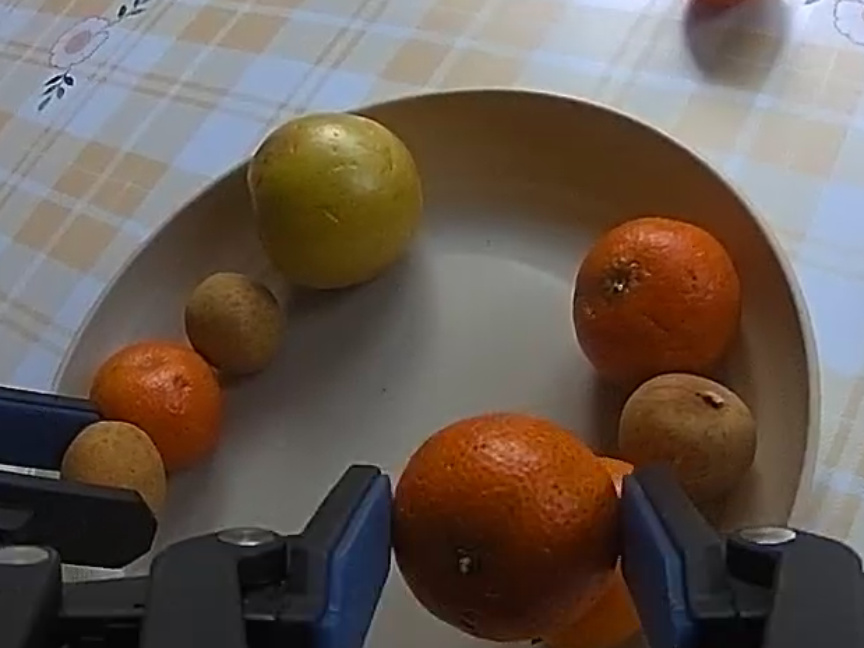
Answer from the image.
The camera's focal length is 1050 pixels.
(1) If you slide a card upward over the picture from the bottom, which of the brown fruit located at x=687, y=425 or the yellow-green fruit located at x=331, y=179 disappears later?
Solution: the yellow-green fruit
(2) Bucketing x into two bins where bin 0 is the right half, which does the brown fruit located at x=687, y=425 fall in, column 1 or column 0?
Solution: column 0
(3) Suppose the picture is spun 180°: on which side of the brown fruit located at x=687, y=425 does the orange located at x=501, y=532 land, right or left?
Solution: right
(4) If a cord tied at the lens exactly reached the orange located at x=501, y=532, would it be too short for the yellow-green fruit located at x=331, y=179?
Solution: yes
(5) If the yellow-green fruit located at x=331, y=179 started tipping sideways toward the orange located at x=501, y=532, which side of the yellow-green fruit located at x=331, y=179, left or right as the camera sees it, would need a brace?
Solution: right
